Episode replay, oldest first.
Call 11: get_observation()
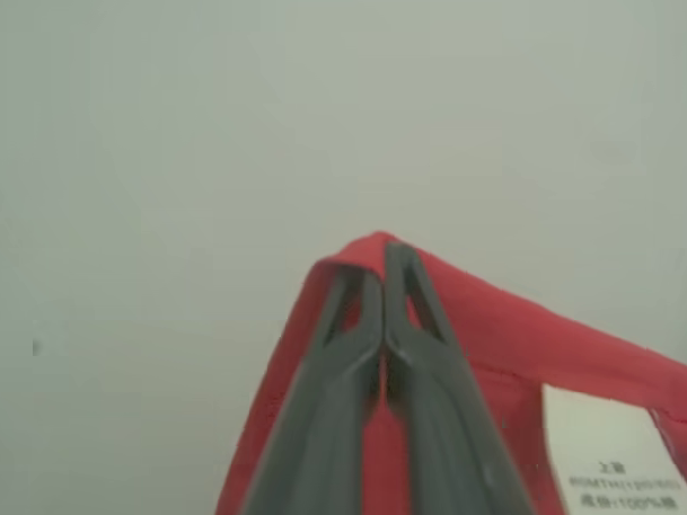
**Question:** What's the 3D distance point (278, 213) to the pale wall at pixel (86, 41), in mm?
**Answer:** 163 mm

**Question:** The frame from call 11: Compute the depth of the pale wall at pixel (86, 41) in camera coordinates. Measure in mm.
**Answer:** 317 mm

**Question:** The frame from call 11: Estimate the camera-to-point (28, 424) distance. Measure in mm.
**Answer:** 362 mm

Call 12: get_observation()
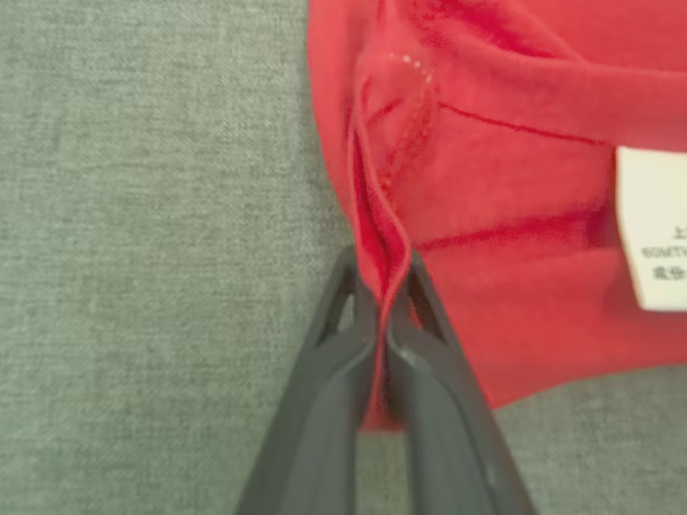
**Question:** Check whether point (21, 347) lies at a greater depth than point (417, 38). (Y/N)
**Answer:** N

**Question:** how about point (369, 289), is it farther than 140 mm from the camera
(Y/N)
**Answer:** N

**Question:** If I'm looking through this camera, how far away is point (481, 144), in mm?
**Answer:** 123 mm

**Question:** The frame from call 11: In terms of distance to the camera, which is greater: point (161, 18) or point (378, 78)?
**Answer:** Point (378, 78)

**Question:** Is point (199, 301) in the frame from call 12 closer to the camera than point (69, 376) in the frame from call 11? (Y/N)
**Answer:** Y

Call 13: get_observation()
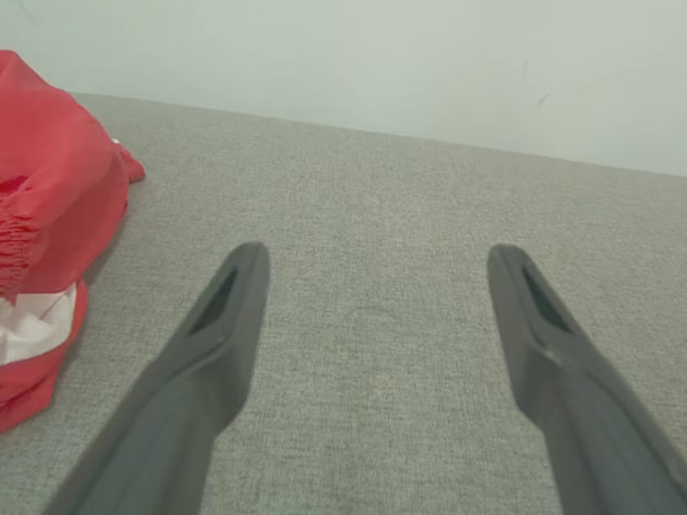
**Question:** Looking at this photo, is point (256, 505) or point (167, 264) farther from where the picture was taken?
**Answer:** Point (167, 264)

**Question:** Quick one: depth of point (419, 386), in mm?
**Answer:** 229 mm

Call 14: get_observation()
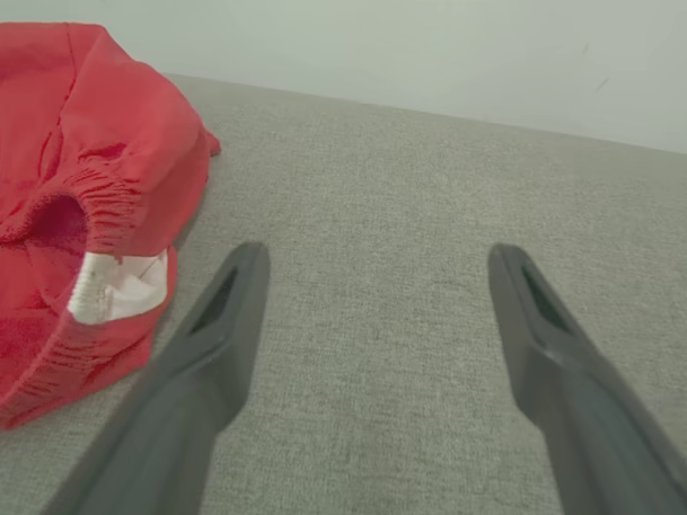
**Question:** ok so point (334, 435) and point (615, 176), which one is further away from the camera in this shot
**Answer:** Point (615, 176)

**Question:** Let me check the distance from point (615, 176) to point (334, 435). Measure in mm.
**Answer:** 292 mm

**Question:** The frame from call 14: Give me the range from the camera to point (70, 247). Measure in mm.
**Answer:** 213 mm

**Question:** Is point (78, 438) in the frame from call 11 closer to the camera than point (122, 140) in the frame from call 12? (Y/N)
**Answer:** N

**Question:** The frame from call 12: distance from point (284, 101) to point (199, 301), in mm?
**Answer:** 49 mm

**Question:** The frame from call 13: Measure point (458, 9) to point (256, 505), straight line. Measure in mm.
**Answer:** 547 mm

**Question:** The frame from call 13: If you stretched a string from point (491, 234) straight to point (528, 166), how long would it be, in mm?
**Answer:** 143 mm

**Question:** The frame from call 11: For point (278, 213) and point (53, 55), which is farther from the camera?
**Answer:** Point (278, 213)

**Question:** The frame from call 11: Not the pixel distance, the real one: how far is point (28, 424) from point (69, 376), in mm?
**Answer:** 40 mm

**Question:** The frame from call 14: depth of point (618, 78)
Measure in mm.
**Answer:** 604 mm

